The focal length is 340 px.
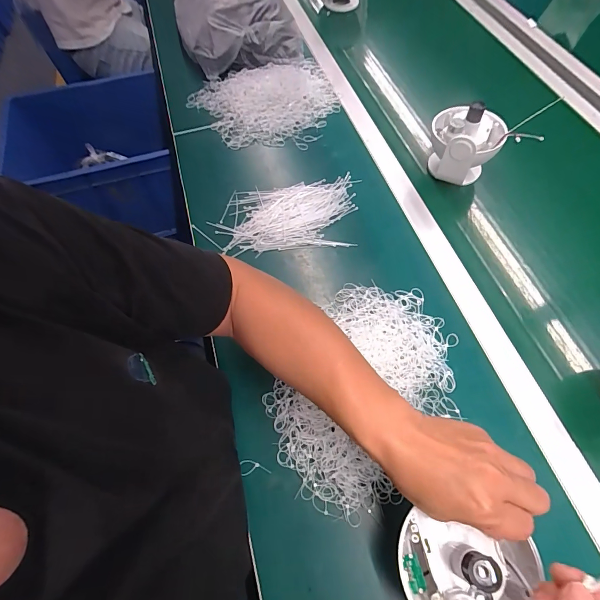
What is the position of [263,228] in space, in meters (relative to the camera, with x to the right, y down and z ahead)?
(-0.055, -0.114, 0.559)

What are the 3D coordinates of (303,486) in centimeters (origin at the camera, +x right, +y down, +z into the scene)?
(0.6, 21.0, 37.8)

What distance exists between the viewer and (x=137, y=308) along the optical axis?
0.273 m

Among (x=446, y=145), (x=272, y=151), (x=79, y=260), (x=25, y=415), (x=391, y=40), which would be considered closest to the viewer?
(x=25, y=415)

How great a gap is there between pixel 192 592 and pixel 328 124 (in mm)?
729

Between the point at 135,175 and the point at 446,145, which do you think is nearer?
the point at 446,145

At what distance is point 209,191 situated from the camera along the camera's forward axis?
608 millimetres

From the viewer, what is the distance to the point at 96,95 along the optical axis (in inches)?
43.68

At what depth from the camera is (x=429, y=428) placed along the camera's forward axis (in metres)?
0.284

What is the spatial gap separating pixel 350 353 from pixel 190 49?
0.744m

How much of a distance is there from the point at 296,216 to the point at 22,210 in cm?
39.3

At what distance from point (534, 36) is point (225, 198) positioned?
0.895m

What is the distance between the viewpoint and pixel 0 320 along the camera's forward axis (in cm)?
19.3

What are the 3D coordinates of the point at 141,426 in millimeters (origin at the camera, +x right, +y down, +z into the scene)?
(-115, 93, 255)

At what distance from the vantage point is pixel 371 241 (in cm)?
54.5

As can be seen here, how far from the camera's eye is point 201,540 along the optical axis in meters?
0.280

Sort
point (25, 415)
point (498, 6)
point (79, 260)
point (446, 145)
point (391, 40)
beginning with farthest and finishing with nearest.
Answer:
point (391, 40), point (498, 6), point (446, 145), point (79, 260), point (25, 415)

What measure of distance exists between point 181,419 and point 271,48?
2.515ft

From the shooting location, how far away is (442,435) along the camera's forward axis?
27.7cm

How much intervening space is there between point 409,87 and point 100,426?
4.602 ft

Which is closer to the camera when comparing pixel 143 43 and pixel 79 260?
pixel 79 260

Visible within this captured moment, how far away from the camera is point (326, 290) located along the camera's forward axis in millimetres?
507
